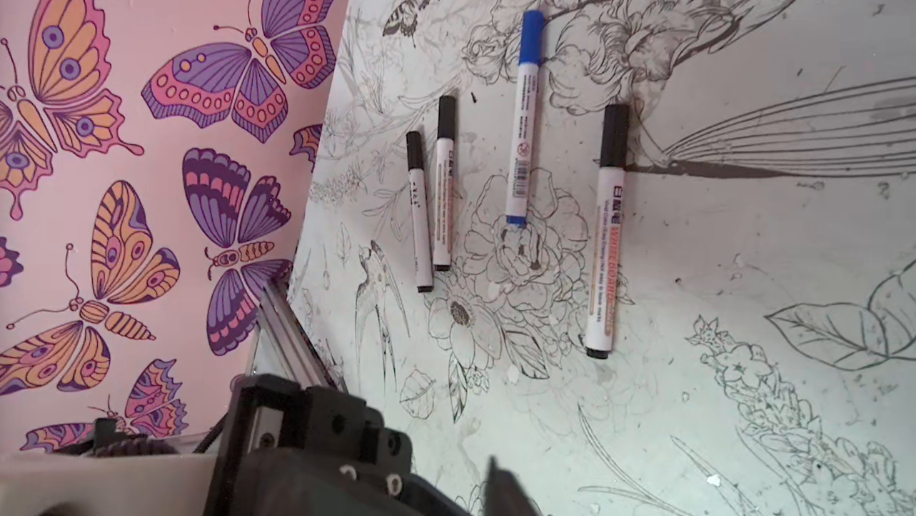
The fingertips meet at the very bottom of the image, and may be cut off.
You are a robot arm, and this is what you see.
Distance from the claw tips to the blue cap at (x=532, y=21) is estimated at 31.2 cm.
